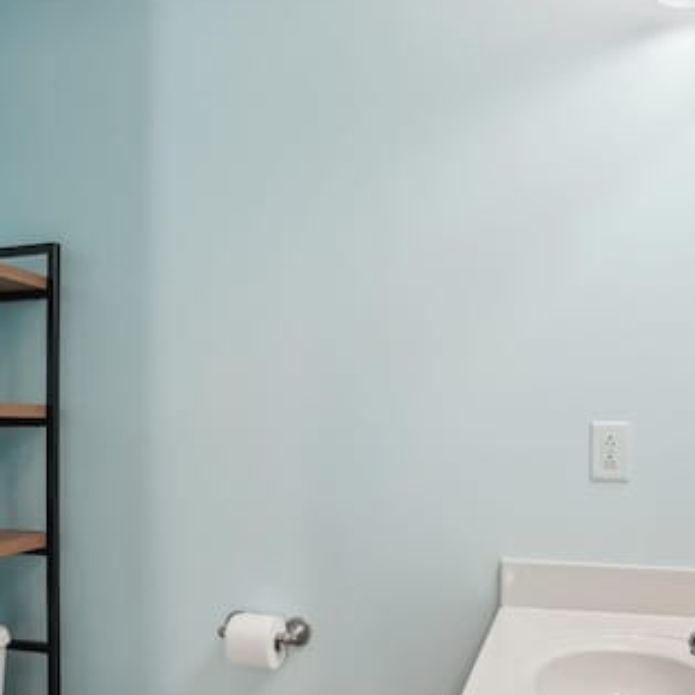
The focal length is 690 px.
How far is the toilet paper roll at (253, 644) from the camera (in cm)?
159.7
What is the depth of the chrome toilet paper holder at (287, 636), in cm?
163.6
